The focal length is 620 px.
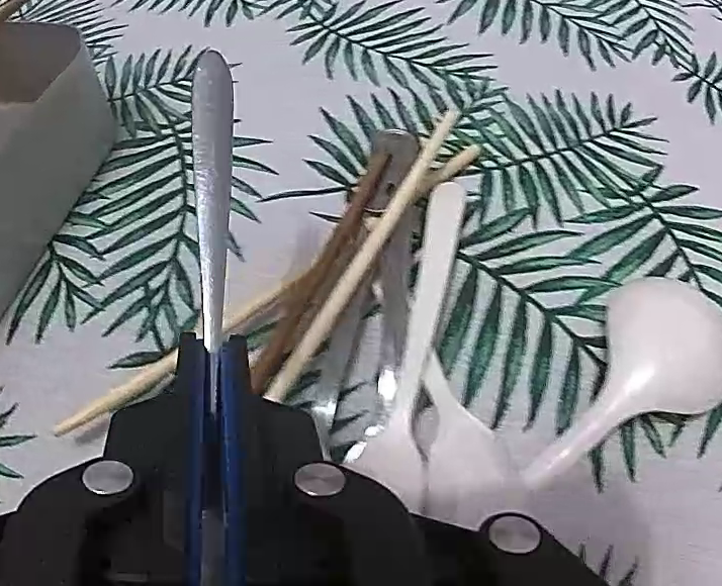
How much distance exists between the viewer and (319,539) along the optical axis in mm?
79

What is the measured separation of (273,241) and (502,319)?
0.292 ft

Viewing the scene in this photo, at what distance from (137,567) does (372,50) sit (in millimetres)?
282

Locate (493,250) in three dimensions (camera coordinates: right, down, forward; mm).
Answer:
(50, -15, 229)

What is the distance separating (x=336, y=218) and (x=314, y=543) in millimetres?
171

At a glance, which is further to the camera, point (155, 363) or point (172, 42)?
point (172, 42)

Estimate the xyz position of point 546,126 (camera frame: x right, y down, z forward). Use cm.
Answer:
(8.6, -7.0, 26.5)

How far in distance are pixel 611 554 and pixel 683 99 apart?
0.220 metres

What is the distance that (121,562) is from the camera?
0.229 ft

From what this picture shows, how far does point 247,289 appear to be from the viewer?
220 millimetres

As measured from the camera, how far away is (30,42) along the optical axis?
245 millimetres

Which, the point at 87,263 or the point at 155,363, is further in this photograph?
the point at 87,263

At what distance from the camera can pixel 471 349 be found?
0.681 feet

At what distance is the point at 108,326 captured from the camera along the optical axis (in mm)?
211

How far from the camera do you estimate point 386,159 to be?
235 millimetres

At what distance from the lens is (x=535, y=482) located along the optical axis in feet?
0.588

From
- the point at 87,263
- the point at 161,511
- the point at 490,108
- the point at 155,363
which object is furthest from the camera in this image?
the point at 490,108

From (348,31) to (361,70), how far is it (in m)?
0.037

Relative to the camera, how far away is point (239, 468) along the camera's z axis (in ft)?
0.292

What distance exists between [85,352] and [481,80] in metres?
0.214

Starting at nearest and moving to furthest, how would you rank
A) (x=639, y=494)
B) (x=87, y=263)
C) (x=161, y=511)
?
(x=161, y=511) < (x=639, y=494) < (x=87, y=263)

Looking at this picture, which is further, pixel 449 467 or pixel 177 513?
pixel 449 467

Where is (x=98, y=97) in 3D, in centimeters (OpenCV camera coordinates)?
(-11.0, -8.3, 23.8)
